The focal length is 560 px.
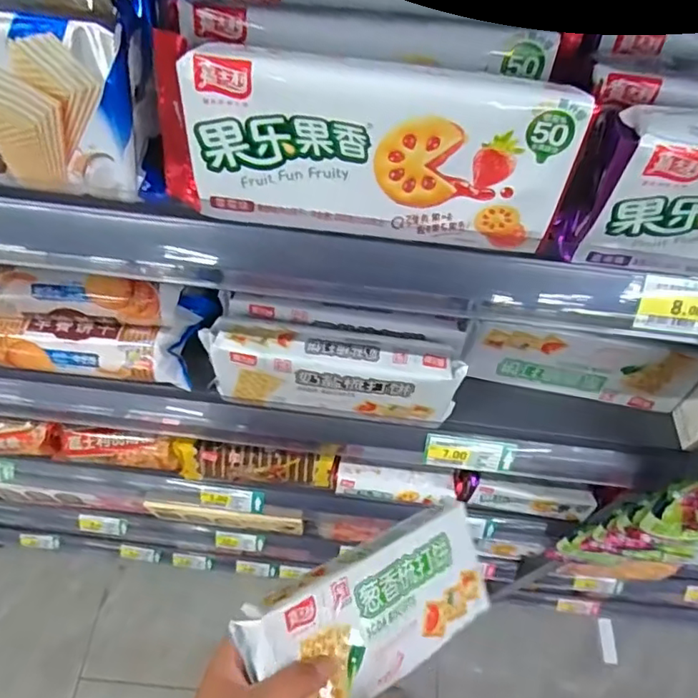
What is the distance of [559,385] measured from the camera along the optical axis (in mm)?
590

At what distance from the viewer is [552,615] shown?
1.25 metres

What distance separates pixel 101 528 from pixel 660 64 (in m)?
1.09

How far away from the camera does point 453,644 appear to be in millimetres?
1226

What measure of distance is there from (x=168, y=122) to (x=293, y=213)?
9.2 centimetres

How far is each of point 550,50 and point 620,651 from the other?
4.380ft

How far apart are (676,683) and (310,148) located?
1.42 m

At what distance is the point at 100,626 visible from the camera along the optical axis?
1302mm

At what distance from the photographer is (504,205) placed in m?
0.33

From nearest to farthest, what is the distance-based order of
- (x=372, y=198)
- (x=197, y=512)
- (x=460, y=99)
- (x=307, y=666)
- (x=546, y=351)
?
(x=460, y=99), (x=372, y=198), (x=307, y=666), (x=546, y=351), (x=197, y=512)

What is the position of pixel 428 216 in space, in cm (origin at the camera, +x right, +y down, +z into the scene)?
(4.9, -8.2, 34.4)

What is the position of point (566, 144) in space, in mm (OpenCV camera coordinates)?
(117, -110, 301)

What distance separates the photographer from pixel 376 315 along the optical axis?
21.08 inches

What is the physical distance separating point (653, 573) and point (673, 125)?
0.87 meters

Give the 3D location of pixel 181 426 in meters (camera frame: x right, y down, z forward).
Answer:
(-0.239, 0.111, 0.797)

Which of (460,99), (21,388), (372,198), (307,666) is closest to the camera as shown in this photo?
(460,99)

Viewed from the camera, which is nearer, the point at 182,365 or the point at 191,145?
the point at 191,145

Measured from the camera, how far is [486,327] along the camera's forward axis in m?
0.55

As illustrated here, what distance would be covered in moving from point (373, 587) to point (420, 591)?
0.162ft

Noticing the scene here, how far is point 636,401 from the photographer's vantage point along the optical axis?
592mm

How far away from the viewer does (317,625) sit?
0.40m

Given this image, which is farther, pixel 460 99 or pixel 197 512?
pixel 197 512

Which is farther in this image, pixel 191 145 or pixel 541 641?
pixel 541 641
